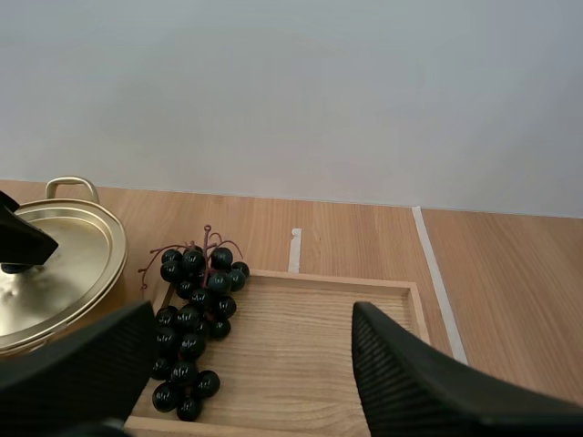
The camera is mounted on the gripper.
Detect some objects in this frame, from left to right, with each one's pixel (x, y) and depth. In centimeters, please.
1. gold metal pot: [38, 303]; 27.8 cm
2. black grape bunch: [205, 277]; 32.8 cm
3. wooden tray: [283, 367]; 31.1 cm

